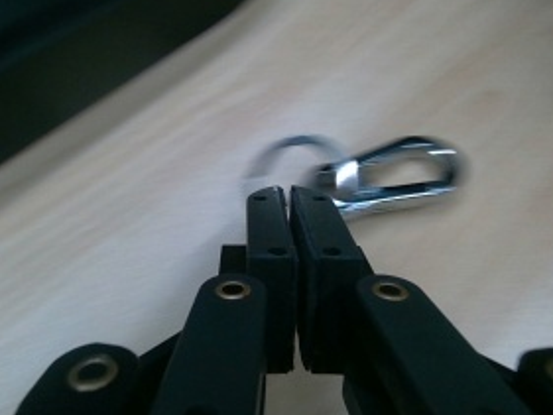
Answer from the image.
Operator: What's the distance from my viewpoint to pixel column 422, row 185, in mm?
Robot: 120 mm
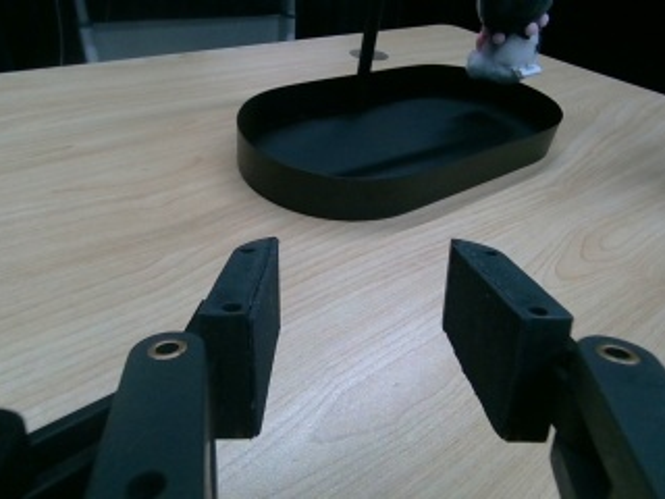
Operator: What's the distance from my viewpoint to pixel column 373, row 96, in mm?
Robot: 424 mm
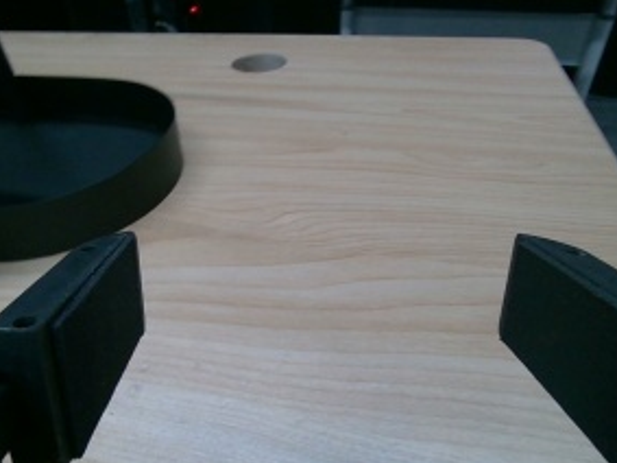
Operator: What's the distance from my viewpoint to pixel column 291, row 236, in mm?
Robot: 228 mm
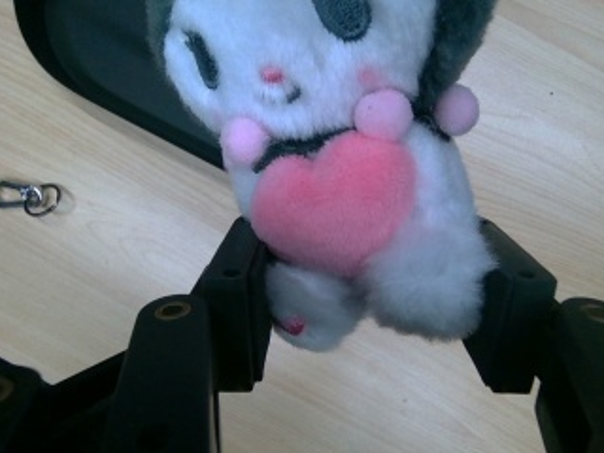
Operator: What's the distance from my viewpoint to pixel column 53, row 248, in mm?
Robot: 345 mm
